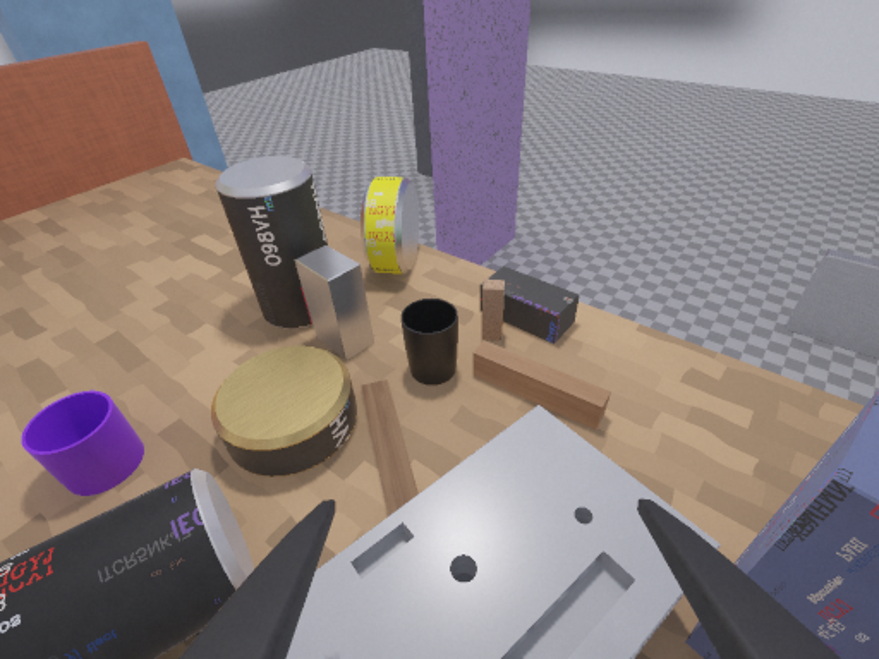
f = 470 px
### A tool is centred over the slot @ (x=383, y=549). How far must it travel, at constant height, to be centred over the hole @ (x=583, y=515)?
8.1 cm

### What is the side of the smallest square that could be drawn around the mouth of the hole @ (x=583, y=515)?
0.7 cm

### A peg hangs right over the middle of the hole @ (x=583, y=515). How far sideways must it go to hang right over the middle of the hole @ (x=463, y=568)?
5.3 cm

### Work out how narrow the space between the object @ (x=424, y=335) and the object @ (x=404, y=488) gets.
1.8 cm

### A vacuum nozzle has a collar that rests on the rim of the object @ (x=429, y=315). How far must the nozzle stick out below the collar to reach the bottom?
4.8 cm

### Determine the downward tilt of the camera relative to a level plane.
40 deg

